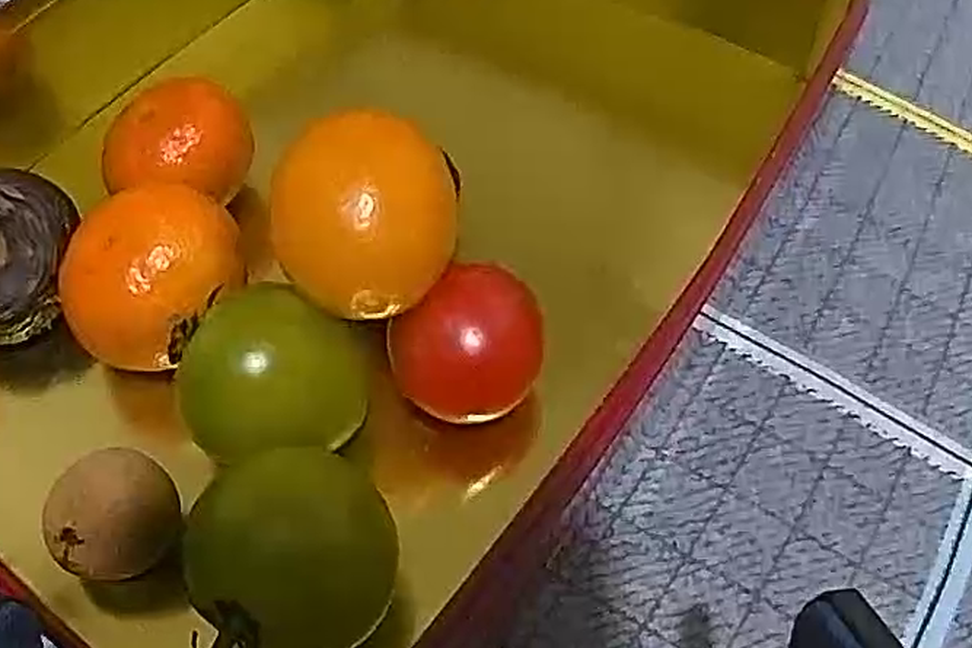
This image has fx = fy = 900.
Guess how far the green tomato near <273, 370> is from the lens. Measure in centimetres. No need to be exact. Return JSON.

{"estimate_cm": 15}

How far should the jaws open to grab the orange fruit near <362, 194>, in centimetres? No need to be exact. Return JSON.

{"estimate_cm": 3}

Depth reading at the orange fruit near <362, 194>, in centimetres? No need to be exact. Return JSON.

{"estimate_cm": 15}

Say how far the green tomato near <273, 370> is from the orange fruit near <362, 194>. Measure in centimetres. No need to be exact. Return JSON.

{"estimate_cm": 3}

